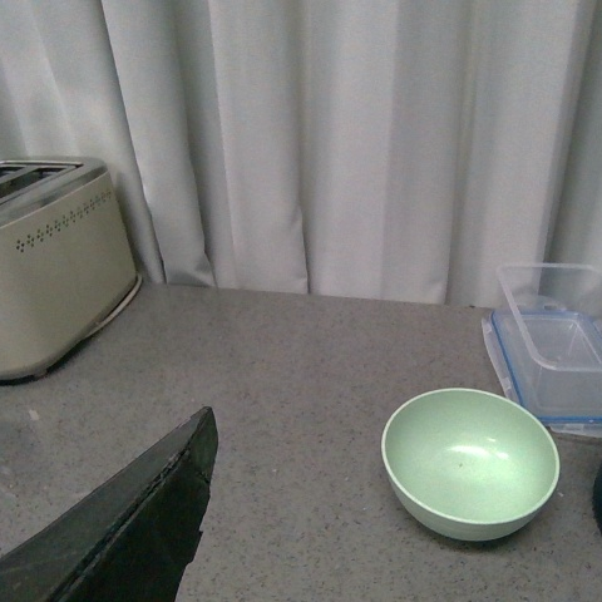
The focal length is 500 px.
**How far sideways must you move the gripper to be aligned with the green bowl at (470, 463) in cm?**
7.7 cm right

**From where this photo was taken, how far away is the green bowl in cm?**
Approximately 43.3 cm

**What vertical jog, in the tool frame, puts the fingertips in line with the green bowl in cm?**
26.4 cm down

